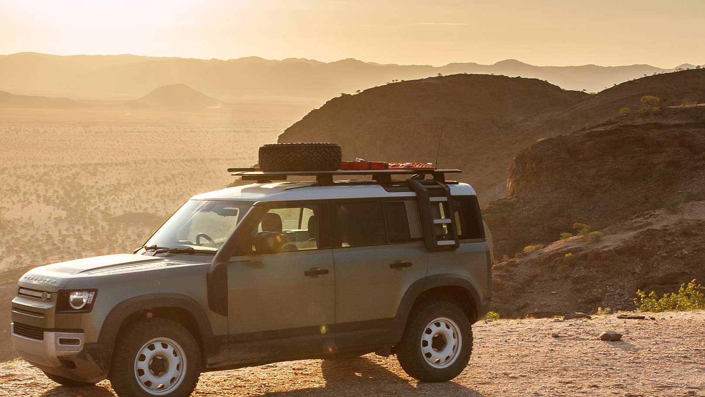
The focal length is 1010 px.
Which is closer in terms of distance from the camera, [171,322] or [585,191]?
[171,322]

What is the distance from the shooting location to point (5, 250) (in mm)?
79250

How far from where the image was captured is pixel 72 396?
412 inches

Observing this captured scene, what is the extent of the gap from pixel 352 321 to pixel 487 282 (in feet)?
6.00

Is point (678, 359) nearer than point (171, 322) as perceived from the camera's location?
No

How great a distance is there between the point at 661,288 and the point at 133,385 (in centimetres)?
2248

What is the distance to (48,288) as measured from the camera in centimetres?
980

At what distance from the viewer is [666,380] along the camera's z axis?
37.9 ft

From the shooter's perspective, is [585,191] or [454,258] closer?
[454,258]

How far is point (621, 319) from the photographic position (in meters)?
15.9

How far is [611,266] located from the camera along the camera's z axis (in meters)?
31.3

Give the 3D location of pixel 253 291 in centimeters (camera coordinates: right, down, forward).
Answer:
(-99, 94, 1017)

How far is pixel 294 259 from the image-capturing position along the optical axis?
10.5 meters

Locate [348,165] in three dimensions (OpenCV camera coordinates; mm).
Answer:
(-29, -355, 11353)

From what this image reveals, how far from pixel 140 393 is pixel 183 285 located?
1101 mm

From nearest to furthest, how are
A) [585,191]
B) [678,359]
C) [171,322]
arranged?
[171,322]
[678,359]
[585,191]

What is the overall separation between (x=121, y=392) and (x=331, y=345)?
221cm

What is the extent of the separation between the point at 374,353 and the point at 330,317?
1.45 m

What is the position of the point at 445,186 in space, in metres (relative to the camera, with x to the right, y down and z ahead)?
(1.08, -0.13, 11.53)

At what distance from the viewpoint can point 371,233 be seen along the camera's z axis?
11.0 m

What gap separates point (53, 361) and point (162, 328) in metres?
1.06

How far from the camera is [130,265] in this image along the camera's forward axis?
10071 millimetres

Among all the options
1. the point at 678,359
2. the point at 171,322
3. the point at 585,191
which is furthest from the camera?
the point at 585,191
